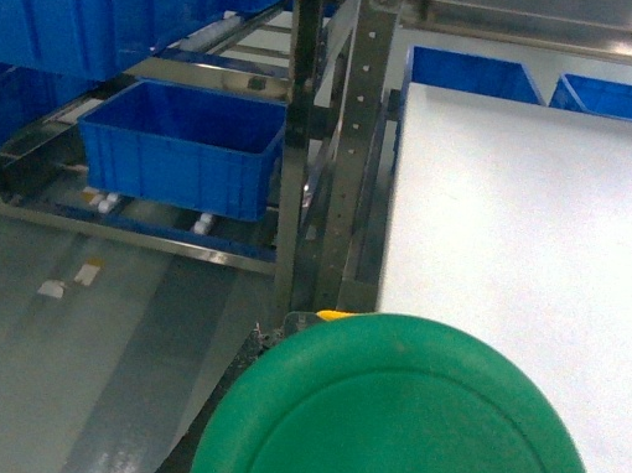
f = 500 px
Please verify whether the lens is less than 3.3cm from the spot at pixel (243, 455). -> nope
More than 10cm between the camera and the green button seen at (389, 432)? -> nope
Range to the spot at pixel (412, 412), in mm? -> Estimated at 74mm.
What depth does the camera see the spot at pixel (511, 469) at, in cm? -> 7.0cm from the camera.
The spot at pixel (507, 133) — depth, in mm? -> 570mm from the camera.
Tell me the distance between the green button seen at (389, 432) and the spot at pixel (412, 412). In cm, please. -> About 0.4cm apart.
